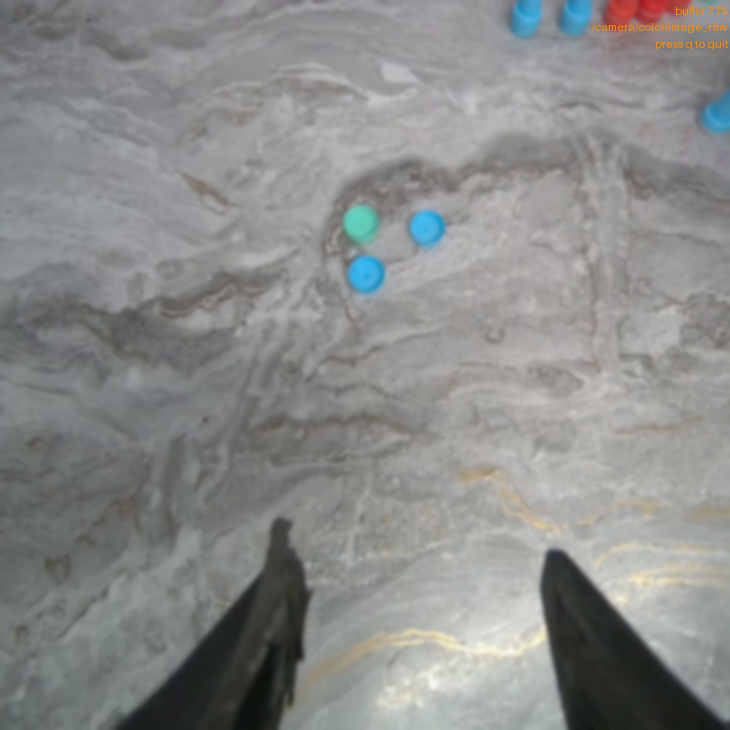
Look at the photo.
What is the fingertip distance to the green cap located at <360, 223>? Approx. 0.256 meters
